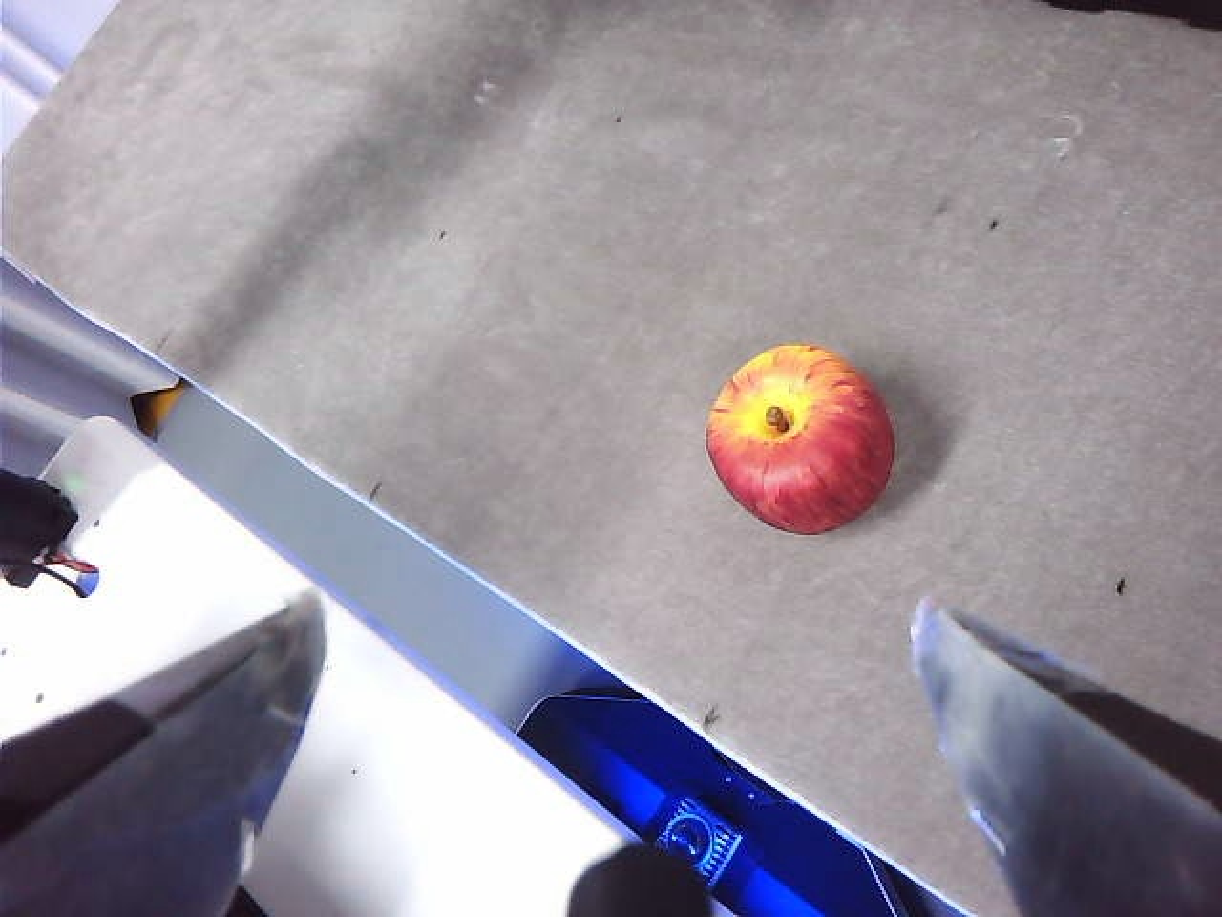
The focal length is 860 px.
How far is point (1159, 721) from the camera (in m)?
0.096
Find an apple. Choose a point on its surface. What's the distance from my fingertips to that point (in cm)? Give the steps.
Where the fingertips would meet: pixel (625, 621), depth ≈ 13.4 cm
Apple: pixel (799, 438), depth ≈ 31.6 cm
Forward = object depth − fingertip depth = 31.6 − 13.4 = 18.2 cm
Right of the fingertips ≈ 6.4 cm
Down from the fingertips ≈ -3.2 cm
Straight-line distance = √(forward² + right² + down²) = √(18.2² + 6.4² + (-3.2)²) = 19.6 cm
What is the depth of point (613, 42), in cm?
50.9
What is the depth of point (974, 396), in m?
0.361
